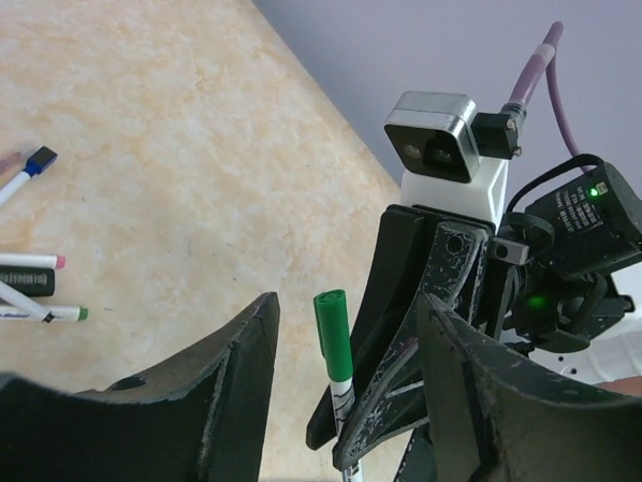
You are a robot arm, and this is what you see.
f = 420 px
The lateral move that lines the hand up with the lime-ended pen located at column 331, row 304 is 7 millimeters left.
